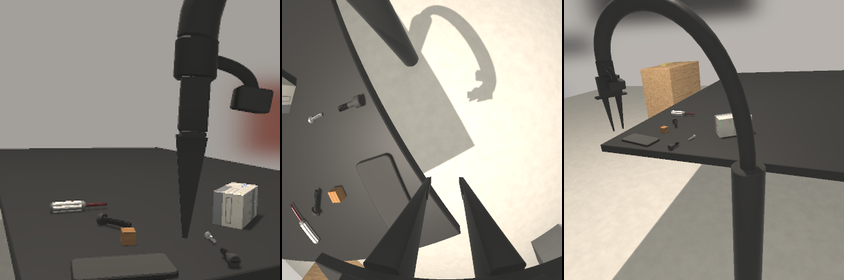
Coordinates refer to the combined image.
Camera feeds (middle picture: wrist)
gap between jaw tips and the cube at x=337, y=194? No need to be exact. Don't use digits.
twenty-two centimetres
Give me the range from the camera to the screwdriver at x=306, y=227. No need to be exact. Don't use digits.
twenty-four centimetres
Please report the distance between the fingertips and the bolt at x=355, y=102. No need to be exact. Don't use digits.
seventeen centimetres
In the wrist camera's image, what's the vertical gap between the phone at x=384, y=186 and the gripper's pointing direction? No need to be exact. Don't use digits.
down by five centimetres
